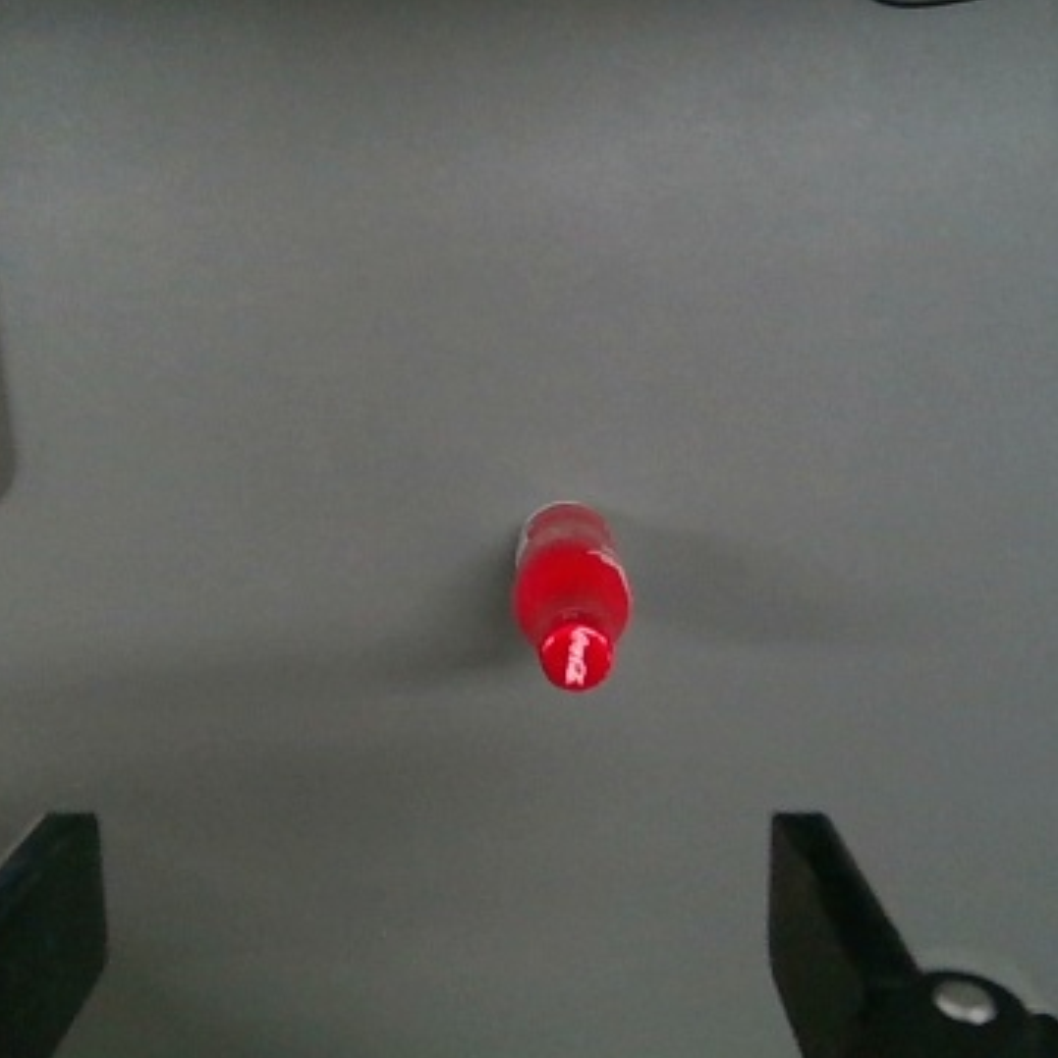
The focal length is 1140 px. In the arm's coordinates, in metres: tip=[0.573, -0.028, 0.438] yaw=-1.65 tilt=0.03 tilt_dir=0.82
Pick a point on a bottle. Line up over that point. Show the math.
Bottle: at (570, 576)
Spot straight below the gripper: (503, 454)
Gap right in the image ≈ 0.030 m
Gap up in the image ≈ -0.038 m
Image right, in the arm's axes = (cos(yaw), sin(yaw)) = (cos(-1.65), sin(-1.65)) = (-0.079, -0.997)
Image up, in the arm's axes = (-sin(yaw), cos(yaw)) = (0.997, -0.079)
Move = gap right × image right + gap up × image up = 0.030 × (-0.079, -0.997) + (-0.038) × (0.997, -0.079) = (-0.040, -0.027) m
New position = tip + move = (0.573, -0.028) + (-0.040, -0.027) = (0.533, -0.055) m
Length of the move = √((-0.040)² + (-0.027)²) = 0.048 m
Lined up before moving (within 0.02 m)? 0.048 ≥ 0.02, so no
